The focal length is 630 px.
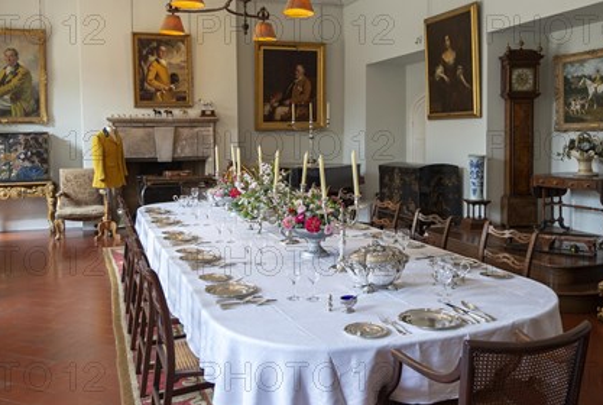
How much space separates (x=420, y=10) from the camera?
8306 millimetres

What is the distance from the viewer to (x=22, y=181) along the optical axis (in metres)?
9.58

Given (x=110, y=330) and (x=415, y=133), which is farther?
(x=415, y=133)

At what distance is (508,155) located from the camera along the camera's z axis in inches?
279

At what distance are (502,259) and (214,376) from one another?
1.83 meters

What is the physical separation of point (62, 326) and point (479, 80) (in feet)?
16.4

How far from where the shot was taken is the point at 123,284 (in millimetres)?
5932

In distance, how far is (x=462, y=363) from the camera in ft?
5.95

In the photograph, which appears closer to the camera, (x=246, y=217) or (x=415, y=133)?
(x=246, y=217)

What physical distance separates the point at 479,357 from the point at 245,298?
3.80ft

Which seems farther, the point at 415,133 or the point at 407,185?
the point at 415,133

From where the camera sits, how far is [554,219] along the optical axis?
6917mm

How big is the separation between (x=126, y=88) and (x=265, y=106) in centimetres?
226

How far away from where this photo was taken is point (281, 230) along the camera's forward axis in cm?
435

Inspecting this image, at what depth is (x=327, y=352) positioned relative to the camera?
6.82 feet

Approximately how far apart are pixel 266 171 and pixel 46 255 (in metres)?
4.46

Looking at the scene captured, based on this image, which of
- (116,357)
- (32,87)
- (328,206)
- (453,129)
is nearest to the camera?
(328,206)

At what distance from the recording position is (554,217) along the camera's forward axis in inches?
279

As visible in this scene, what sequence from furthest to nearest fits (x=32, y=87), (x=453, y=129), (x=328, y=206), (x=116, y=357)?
(x=32, y=87) > (x=453, y=129) > (x=116, y=357) > (x=328, y=206)

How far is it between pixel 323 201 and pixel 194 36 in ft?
23.9

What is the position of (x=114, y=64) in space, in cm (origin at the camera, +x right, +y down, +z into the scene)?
(-284, -211, 975)

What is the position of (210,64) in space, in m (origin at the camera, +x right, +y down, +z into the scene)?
(-1.46, -2.22, 10.14)

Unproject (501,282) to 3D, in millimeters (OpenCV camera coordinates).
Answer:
(926, 372, 2876)
